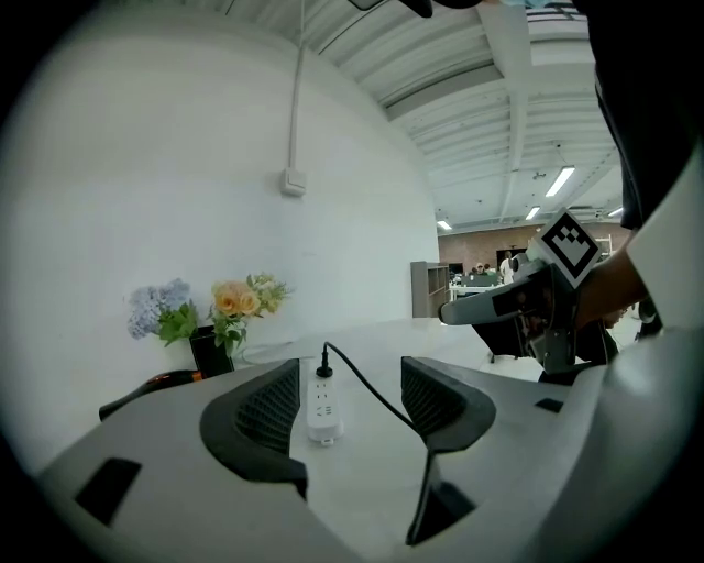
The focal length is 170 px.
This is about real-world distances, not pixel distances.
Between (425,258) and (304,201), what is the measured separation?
4.664 feet

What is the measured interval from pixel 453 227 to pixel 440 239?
521 mm

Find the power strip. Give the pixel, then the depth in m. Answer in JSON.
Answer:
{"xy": [321, 410], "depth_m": 0.225}

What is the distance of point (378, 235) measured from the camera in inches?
39.92

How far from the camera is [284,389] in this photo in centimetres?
7.1

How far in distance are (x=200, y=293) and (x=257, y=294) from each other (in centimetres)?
23.2

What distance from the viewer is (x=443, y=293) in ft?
5.788

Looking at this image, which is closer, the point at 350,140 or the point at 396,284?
the point at 350,140

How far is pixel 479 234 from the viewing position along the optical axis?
13.191 feet

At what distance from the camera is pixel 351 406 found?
27.1cm

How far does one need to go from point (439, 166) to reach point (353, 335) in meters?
3.181

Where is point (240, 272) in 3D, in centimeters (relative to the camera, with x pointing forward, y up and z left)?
(45.8, 2.4, 35.0)

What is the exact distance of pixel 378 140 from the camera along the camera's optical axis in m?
1.097

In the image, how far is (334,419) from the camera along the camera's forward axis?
0.681ft

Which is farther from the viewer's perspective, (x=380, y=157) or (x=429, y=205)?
(x=429, y=205)

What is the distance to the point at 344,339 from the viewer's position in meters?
0.603

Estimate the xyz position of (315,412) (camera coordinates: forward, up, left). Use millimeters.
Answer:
(219, -212, 60)

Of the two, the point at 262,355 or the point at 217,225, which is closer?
the point at 217,225
